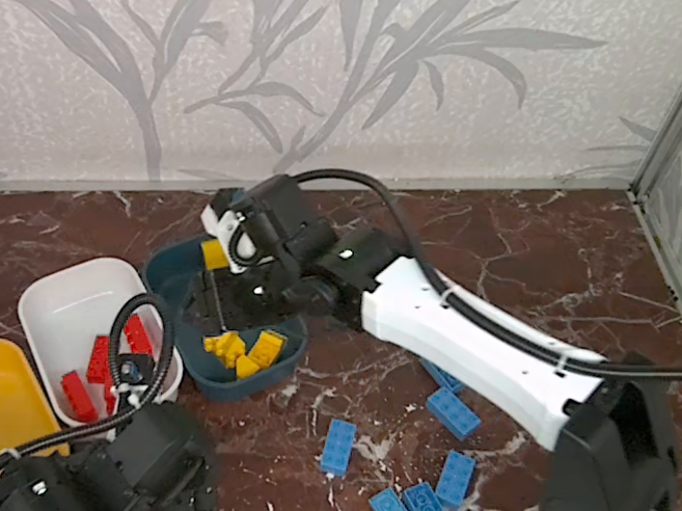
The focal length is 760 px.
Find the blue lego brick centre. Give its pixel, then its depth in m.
(343, 434), 0.940 m
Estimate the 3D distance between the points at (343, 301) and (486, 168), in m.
0.73
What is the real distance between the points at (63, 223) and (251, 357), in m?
0.40
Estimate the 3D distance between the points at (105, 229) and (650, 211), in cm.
89.2
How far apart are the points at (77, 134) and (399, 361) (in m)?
0.60
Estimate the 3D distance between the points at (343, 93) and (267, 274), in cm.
49.7
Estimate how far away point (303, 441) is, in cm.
95.2
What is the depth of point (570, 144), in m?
1.22
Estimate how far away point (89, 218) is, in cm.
120.0
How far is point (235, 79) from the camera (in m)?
1.12
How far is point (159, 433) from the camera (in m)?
0.56
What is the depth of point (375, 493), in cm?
90.2
